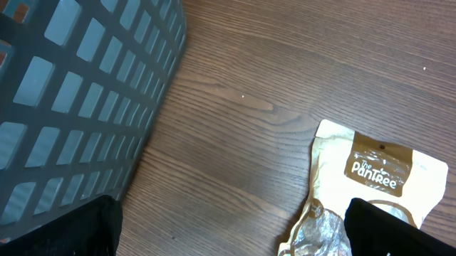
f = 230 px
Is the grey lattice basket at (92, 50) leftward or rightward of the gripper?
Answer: The answer is left.
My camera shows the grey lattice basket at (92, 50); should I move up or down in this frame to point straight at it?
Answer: Up, as the camera sees it.
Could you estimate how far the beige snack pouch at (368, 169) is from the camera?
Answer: 10.8 inches from the camera.
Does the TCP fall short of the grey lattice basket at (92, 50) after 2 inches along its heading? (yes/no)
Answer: Yes.
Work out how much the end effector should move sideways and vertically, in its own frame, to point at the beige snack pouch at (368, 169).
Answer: Move 6.5 inches right and 3.6 inches down.
